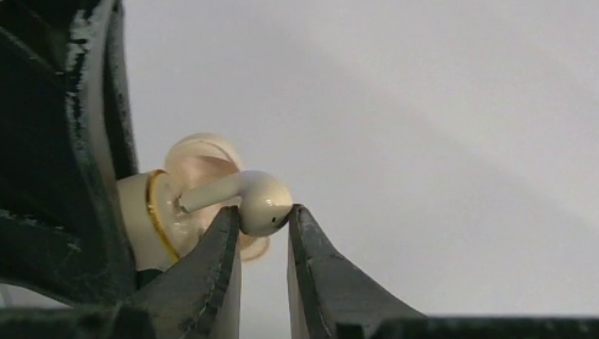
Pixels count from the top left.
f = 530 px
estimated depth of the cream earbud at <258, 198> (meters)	0.14
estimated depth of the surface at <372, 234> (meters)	0.57
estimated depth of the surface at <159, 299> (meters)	0.08
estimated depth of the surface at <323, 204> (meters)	0.58
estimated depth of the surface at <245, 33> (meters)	0.59
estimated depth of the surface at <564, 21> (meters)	0.56
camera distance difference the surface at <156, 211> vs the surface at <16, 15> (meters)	0.05
